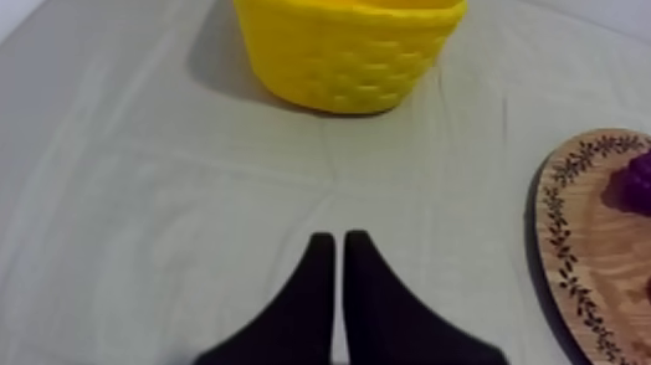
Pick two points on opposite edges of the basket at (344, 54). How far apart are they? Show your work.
Actual span ≈ 17.5 cm
Edges: (239, 21), (460, 21)
Span in the image = 460 − 239 = 221 px
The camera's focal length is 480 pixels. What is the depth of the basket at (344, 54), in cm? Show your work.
Distance from the camera = focal length × actual span / span in the image = 480 × 17.5 / 221 = 38.0 cm
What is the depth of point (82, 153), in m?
0.363
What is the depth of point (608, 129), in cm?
44.8
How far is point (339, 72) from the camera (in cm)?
37.6
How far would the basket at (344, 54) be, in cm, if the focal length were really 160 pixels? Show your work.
Distance from the camera = focal length × actual span / span in the image = 160 × 17.5 / 221 = 12.7 cm
